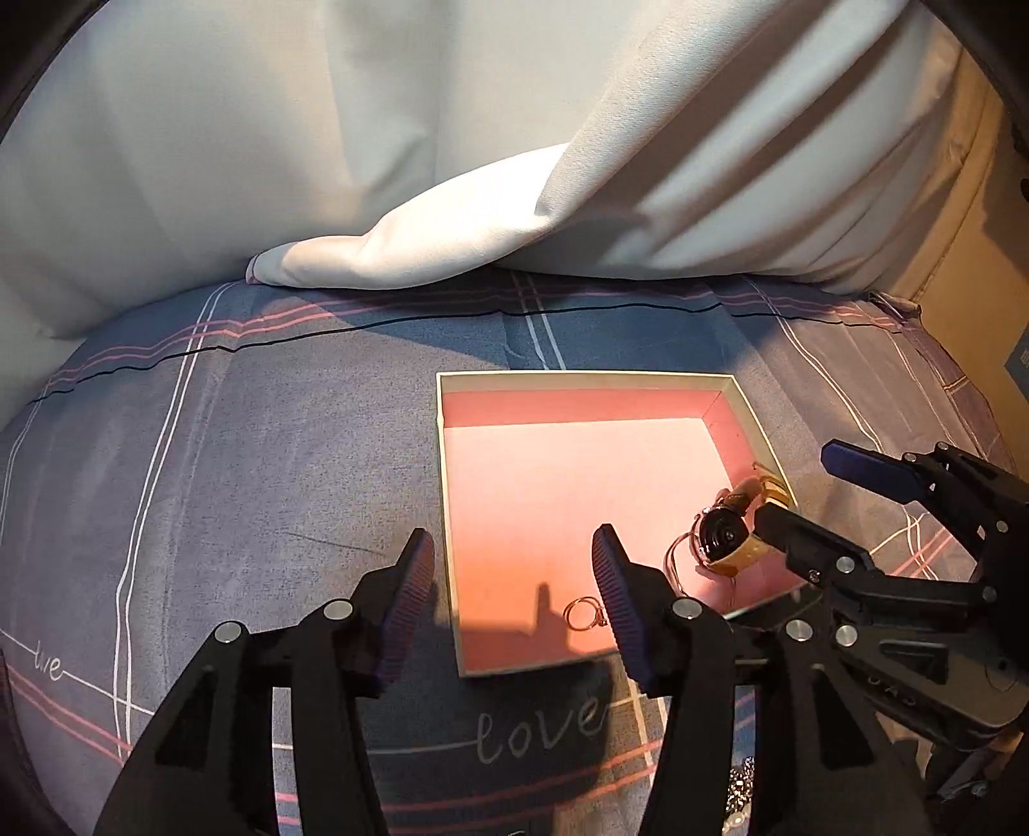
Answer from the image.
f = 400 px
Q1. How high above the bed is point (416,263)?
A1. around 0.072 meters

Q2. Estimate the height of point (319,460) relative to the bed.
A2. around 0.000 meters

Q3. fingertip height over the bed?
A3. around 0.071 meters

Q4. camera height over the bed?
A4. around 0.197 meters

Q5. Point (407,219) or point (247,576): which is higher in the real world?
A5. point (407,219)

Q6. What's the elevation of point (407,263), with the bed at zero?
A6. around 0.070 meters

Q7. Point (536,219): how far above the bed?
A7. around 0.115 meters

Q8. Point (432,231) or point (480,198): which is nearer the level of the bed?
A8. point (432,231)

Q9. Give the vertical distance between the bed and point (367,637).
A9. around 0.110 meters

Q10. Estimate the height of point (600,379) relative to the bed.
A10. around 0.036 meters

